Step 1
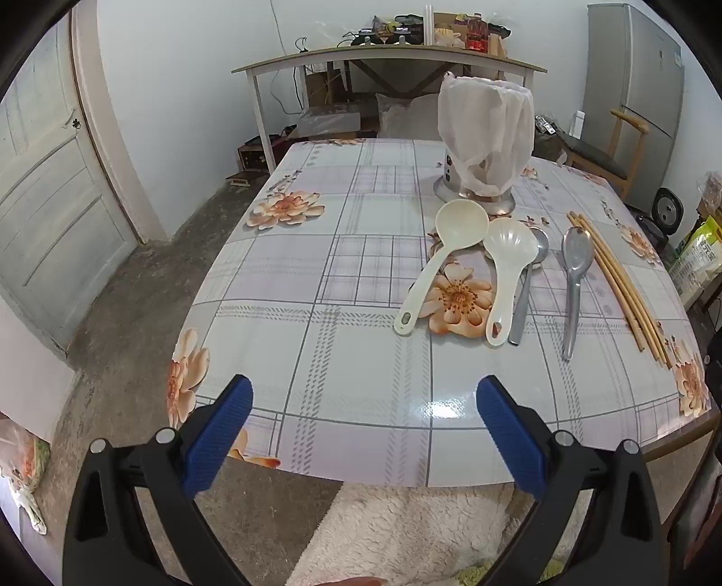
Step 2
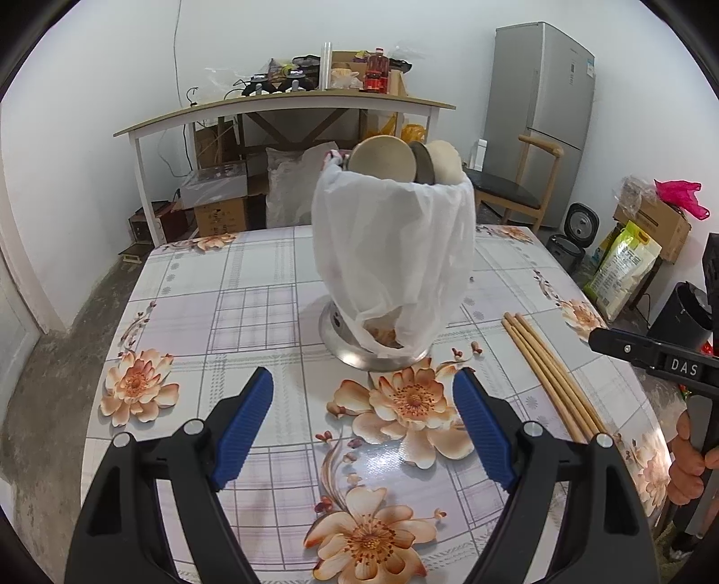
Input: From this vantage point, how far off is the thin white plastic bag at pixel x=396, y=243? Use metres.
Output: 0.162 metres
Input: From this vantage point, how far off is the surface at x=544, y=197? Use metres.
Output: 0.957 metres
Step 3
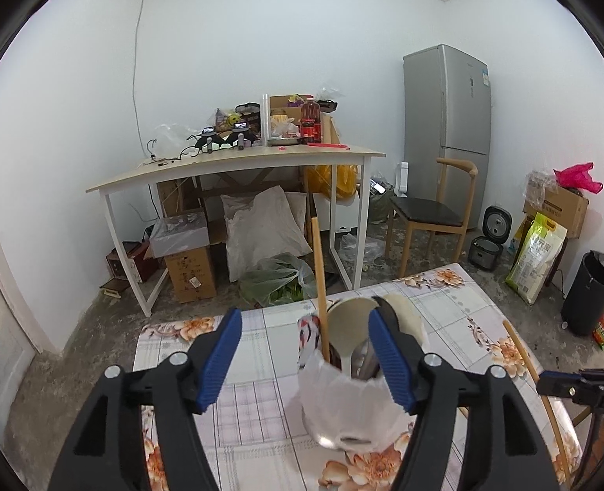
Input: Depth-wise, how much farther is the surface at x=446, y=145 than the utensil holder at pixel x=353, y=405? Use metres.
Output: 1.334 metres
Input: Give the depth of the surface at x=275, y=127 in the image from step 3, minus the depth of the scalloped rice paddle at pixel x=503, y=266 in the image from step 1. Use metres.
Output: 1.163 metres
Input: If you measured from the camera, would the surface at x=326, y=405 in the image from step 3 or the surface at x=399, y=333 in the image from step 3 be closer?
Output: the surface at x=399, y=333 in the image from step 3
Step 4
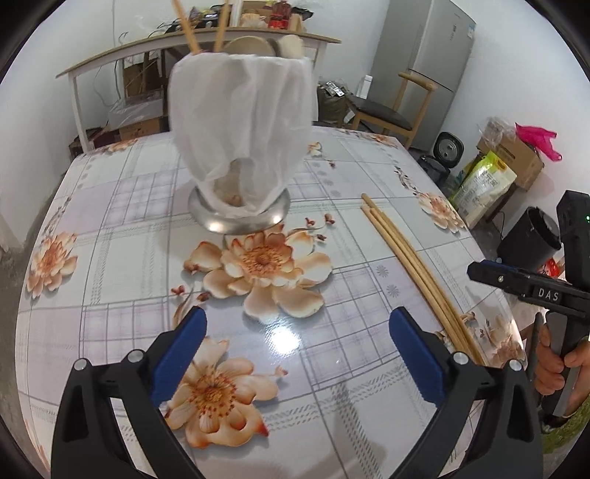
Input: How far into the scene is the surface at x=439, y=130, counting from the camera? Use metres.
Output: 1.679 metres
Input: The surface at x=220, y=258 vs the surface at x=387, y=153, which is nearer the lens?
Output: the surface at x=220, y=258
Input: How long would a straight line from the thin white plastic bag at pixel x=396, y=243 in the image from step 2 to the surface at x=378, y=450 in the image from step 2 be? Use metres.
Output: 0.152 metres
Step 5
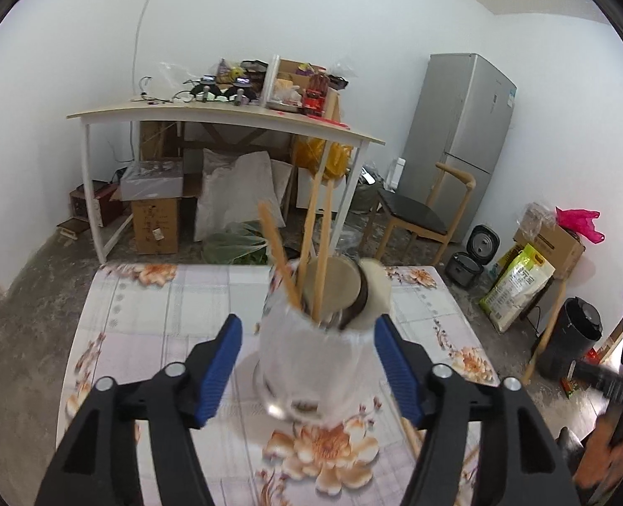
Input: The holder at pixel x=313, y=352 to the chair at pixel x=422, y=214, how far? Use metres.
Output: 1.255 metres
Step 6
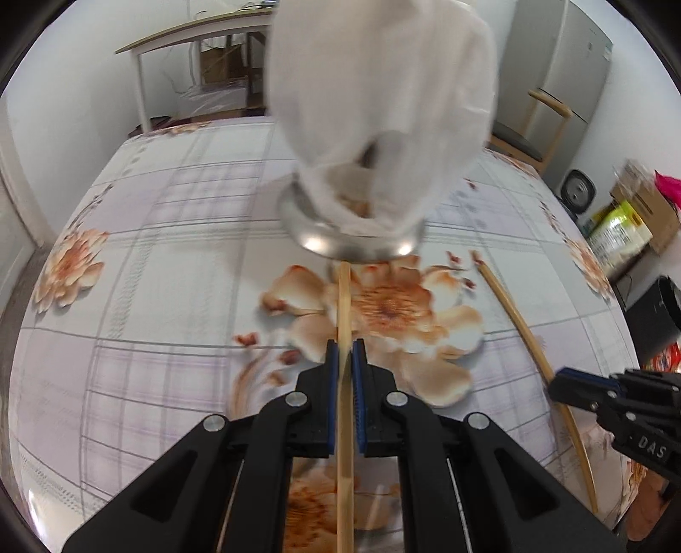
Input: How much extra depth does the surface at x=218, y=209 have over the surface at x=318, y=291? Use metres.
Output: 0.035 metres
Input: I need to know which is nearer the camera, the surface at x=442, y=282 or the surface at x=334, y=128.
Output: the surface at x=334, y=128
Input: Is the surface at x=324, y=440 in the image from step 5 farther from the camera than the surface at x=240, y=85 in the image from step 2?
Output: no
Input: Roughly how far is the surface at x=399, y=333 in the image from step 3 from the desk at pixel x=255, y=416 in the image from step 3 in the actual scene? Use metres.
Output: 0.273 metres
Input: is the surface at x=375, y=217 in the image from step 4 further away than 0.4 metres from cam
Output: no
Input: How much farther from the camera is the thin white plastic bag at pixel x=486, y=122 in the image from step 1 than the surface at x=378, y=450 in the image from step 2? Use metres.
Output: 0.036 metres
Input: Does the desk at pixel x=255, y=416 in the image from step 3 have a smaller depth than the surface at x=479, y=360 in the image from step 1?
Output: no
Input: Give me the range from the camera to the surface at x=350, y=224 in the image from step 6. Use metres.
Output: 0.134 metres
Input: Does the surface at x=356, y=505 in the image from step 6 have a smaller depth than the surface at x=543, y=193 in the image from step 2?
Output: yes
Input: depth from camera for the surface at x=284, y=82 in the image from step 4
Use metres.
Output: 0.124 metres
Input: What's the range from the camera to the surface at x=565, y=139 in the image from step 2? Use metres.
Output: 1.299 metres
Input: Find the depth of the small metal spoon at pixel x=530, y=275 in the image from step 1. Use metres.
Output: 0.244 metres
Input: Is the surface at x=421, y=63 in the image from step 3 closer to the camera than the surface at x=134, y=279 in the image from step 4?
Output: no
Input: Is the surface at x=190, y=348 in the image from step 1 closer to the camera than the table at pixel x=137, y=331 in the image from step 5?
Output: yes
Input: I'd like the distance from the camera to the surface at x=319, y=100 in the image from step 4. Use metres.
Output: 1.591 metres
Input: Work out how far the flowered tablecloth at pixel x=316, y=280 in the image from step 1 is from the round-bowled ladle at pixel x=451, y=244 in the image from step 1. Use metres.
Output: 0.140 metres
